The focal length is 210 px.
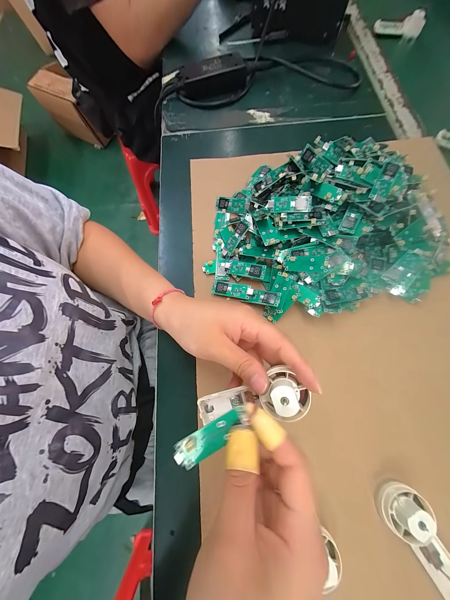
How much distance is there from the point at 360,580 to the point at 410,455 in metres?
0.118

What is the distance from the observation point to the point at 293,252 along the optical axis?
0.262 m

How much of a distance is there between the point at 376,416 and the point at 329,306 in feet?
0.421

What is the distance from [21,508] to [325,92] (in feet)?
2.111

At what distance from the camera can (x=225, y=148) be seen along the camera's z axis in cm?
38.0

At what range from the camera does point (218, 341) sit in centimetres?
16.8

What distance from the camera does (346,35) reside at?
1.346ft

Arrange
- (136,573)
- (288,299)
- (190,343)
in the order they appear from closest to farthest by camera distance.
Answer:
(190,343) → (288,299) → (136,573)

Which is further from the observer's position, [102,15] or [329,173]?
[102,15]

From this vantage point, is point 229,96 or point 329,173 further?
point 229,96

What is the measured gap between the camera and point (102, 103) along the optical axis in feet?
1.985

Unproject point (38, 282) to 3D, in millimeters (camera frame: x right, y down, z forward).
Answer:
(-145, -13, 163)

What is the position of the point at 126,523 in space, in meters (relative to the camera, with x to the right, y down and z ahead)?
(-0.431, 0.975, 0.918)

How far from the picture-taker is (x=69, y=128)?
123.6cm

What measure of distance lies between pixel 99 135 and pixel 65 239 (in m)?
1.414

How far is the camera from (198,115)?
0.373m

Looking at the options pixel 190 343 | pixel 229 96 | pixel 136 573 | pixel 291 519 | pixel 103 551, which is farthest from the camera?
pixel 103 551

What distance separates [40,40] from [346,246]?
2721mm

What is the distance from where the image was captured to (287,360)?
159 millimetres

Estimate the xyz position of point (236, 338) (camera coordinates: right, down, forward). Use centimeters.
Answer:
(1.0, 3.2, 17.8)

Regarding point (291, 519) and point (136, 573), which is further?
point (136, 573)

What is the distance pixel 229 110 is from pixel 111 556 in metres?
1.508

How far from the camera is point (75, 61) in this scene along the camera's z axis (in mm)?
538
